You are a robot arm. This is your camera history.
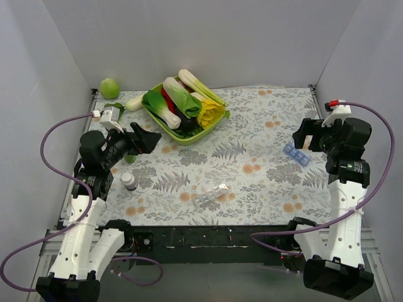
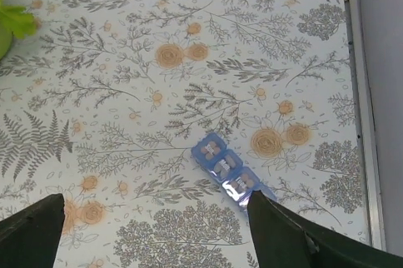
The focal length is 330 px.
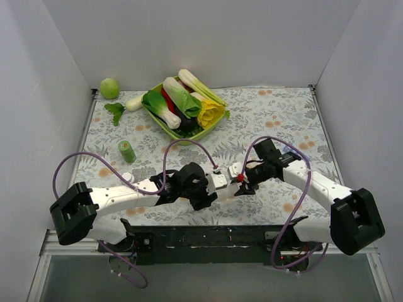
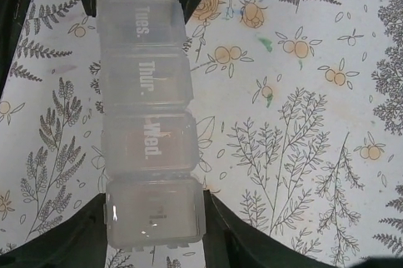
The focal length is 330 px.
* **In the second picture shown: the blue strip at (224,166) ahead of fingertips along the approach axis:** 6 inches
